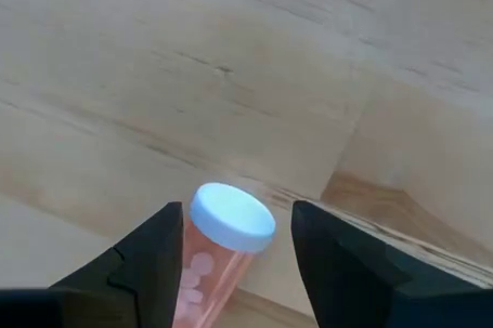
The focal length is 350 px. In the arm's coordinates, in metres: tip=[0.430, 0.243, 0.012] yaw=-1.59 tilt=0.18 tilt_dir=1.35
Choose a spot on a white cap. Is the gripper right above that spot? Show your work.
White cap: pixel (232, 217)
Going straight down, the gripper lands at: (243, 213)
Offset right in the picture ≈ -0.003 m
Offset up in the picture ≈ -0.001 m
Picture right, in the arm's axes = (cos(yaw), sin(yaw)) = (cos(-1.59), sin(-1.59)) = (-0.019, -1.000)
Picture up, in the arm's axes = (-sin(yaw), cos(yaw)) = (1.000, -0.019)
Move = offset right × picture right + offset up × picture up = -0.003 × (-0.019, -1.000) + (-0.001) × (1.000, -0.019) = (-0.001, 0.003) m
Goal = tip + move = (0.430, 0.243) + (-0.001, 0.003) = (0.429, 0.246) m
Length of the move = √((-0.001)² + 0.003²) = 0.003 m
Lined up (within 0.02 m)? 0.003 < 0.02, so yes
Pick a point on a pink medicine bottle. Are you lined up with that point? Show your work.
Pink medicine bottle: pixel (219, 252)
Going straight down, the gripper lands at: (243, 213)
Offset right in the picture ≈ -0.008 m
Offset up in the picture ≈ -0.017 m
Picture right, in the arm's axes = (cos(yaw), sin(yaw)) = (cos(-1.59), sin(-1.59)) = (-0.019, -1.000)
Picture up, in the arm's axes = (-sin(yaw), cos(yaw)) = (1.000, -0.019)
Move = offset right × picture right + offset up × picture up = -0.008 × (-0.019, -1.000) + (-0.017) × (1.000, -0.019) = (-0.017, 0.008) m
Goal = tip + move = (0.430, 0.243) + (-0.017, 0.008) = (0.413, 0.251) m
Length of the move = √((-0.017)² + 0.008²) = 0.019 m
Lined up (within 0.02 m)? 0.019 < 0.02, so yes
